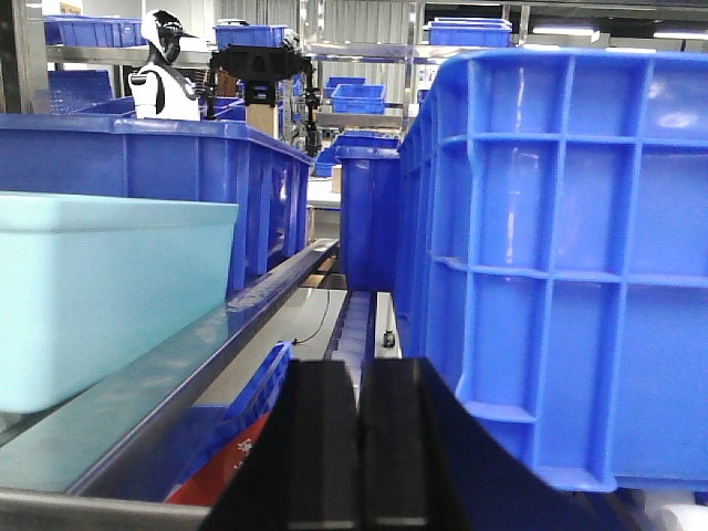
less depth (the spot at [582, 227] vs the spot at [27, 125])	spot at [582, 227]
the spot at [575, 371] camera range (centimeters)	21
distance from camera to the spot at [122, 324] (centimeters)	30
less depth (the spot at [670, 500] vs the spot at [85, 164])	spot at [670, 500]
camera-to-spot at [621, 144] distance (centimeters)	20
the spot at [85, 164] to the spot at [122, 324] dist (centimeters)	24
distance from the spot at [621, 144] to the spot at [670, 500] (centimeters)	17
